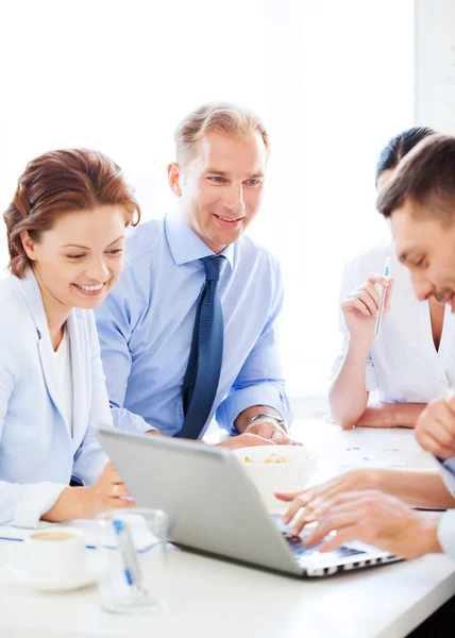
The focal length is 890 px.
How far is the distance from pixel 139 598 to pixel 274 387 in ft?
5.34

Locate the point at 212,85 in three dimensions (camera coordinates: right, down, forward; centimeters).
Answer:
(-6, -97, 371)

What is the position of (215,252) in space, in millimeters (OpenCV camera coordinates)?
(-38, -204, 2746)

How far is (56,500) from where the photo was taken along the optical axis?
1626 mm

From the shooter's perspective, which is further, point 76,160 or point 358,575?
point 76,160

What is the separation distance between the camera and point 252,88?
3.87 metres

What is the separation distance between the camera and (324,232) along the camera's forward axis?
13.4 ft

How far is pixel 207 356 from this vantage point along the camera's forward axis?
264 cm

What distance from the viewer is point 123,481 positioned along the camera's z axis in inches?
58.6

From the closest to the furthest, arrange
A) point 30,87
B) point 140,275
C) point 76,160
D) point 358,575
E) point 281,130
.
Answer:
point 358,575 → point 76,160 → point 140,275 → point 30,87 → point 281,130

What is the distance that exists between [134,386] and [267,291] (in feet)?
1.72

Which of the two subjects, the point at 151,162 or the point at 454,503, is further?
the point at 151,162

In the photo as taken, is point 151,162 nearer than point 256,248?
No

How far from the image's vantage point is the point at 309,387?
407 cm

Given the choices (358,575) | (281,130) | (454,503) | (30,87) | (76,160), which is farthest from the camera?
(281,130)

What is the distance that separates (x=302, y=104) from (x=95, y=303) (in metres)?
2.30

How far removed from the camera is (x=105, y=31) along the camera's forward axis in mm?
3441

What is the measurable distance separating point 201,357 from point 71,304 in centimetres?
72

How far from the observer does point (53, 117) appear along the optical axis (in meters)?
3.32

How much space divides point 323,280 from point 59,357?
225cm

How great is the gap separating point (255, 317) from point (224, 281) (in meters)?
0.15

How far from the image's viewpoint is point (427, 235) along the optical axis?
1448 millimetres

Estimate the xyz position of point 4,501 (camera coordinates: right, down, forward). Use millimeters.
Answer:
(-404, 331, 1619)
